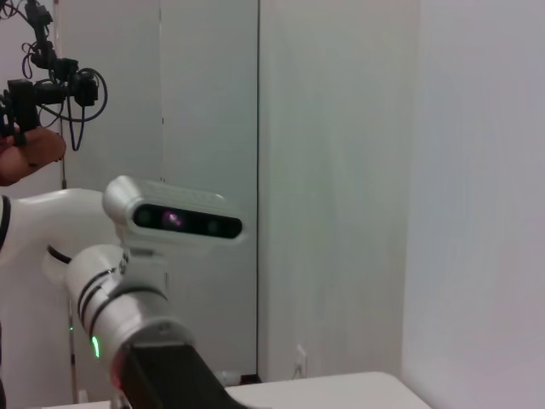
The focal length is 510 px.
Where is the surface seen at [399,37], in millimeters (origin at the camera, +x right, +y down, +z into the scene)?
(270, -375, 1152)

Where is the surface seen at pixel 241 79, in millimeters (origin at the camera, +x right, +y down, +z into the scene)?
(-153, -529, 2159)

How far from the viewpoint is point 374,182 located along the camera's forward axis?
1.25m

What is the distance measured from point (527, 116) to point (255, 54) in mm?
1703

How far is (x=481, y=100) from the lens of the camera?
64.9cm

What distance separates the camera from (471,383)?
2.230 ft

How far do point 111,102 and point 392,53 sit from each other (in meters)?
1.29

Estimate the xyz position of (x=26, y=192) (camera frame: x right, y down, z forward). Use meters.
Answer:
(-0.967, -0.054, 2.005)

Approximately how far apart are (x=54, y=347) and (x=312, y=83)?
4.881ft

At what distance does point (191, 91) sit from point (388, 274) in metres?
1.29

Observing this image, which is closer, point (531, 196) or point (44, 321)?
point (531, 196)

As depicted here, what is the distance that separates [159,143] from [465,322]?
1680 millimetres

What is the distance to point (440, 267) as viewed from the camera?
0.74 metres

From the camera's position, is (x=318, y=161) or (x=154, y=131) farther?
(x=154, y=131)

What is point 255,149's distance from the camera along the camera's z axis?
221.8 centimetres

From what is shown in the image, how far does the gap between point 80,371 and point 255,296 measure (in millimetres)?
786

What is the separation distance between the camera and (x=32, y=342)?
6.903ft

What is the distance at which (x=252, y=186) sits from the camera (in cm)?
223.7

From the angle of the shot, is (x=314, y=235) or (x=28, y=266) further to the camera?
(x=28, y=266)

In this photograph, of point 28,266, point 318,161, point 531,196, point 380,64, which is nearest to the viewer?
point 531,196

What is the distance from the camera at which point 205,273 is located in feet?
7.38

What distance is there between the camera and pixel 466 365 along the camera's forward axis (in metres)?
0.69

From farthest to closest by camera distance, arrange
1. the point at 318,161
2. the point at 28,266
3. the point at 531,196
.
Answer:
the point at 28,266 > the point at 318,161 > the point at 531,196
